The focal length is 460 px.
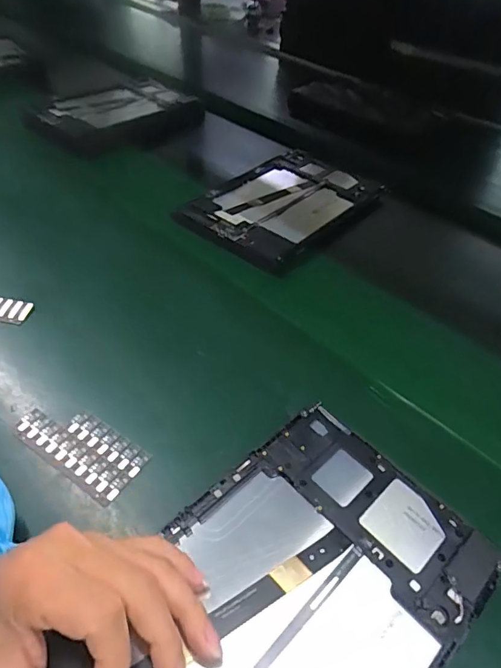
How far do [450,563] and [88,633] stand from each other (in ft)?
0.628

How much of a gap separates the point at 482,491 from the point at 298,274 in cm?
25.9

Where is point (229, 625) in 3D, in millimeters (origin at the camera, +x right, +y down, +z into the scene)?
(-11, 150, 235)

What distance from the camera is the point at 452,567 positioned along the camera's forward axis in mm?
254

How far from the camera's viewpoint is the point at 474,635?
0.825 ft

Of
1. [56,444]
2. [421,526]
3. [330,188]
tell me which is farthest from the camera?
[330,188]

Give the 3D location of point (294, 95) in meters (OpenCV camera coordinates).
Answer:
(0.074, -0.405, 0.788)

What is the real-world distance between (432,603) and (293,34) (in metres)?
1.106

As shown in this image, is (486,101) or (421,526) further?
(486,101)

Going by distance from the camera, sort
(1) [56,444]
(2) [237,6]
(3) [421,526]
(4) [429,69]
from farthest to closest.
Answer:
(2) [237,6] → (4) [429,69] → (1) [56,444] → (3) [421,526]

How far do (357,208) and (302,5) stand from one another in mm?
661

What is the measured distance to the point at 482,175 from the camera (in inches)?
31.53

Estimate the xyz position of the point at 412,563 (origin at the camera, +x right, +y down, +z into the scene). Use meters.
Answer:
(0.091, 0.128, 0.255)

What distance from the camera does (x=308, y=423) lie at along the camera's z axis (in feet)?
1.037

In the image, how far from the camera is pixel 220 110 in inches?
31.00

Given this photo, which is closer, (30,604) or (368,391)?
(30,604)

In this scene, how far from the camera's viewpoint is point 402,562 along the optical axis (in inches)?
10.05

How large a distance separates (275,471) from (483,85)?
0.794m

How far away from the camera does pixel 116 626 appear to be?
0.186m

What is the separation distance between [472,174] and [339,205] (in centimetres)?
40.1

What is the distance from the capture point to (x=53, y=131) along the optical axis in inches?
27.50

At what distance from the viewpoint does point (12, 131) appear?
0.715 metres

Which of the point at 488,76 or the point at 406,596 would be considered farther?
the point at 488,76
